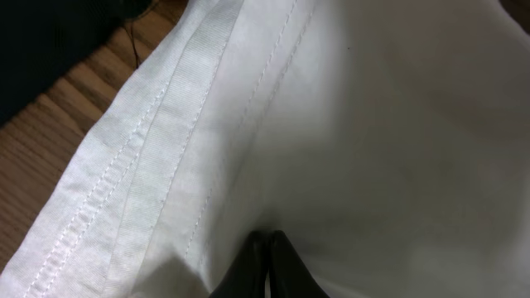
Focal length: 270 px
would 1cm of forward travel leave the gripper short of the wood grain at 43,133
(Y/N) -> Y
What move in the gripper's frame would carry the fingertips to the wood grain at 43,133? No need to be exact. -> Move the gripper 8cm left, 3cm up and 2cm forward.
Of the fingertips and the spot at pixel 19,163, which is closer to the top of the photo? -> The spot at pixel 19,163 is closer to the top edge than the fingertips.
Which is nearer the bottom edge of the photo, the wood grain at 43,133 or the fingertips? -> The fingertips are closer to the bottom edge than the wood grain at 43,133.
